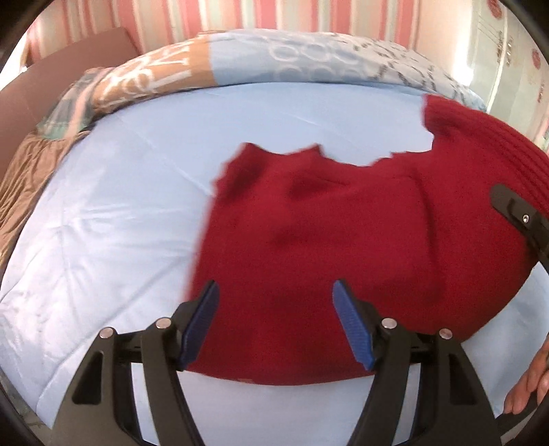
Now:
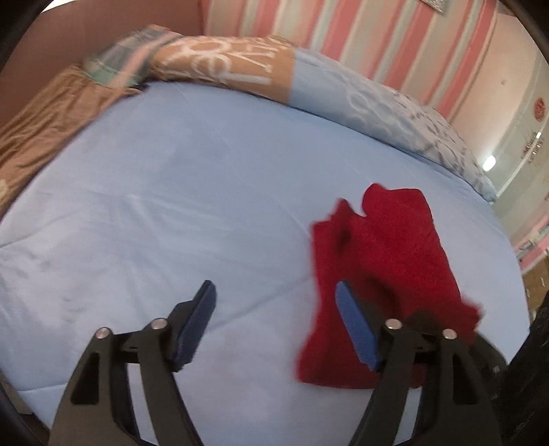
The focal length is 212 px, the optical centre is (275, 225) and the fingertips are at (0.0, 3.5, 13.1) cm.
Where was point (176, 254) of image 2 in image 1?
[96, 254]
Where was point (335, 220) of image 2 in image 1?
[231, 167]
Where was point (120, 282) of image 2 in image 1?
[64, 288]
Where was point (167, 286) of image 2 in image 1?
[88, 283]
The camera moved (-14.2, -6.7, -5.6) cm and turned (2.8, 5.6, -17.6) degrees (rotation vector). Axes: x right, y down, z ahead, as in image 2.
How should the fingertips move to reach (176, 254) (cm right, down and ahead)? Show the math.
Match in image 1: (96, 254)
Lens distortion: too large to triangulate
Depth by eye ~ 24.0 cm
Right of the camera ~ -12.2 cm
Down from the camera ~ 3.6 cm
Offset = (right, down, depth) - fingertips = (-12.2, 3.6, 24.0) - (0.0, 3.5, 13.1) = (-12.2, 0.1, 10.9) cm
Would the fingertips close on that exact spot? no
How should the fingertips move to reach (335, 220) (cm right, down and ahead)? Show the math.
Match in image 1: (231, 167)
Lens distortion: small
Without the rotation = (231, 167) rotated by (-2.8, -5.6, 17.6) degrees = (228, 163)
Disparity in x = 228 - 335 = -107 px
Pixels from centre = 228 - 275 = -47 px
Depth = (focal length * move right - pixels from centre * move ahead) / disparity = (212 * (-14.2) - (-47) * (-5.6)) / (-107) = (-3010.4 - 263.2) / (-107) = -3273.6 / (-107) = 30.6 cm
Right of the camera ~ 8.9 cm
Down from the camera ~ -0.7 cm
Offset = (right, down, depth) - fingertips = (8.9, -0.7, 30.6) - (0.0, 3.5, 13.1) = (8.9, -4.2, 17.5) cm
Would the fingertips close on that exact spot? no
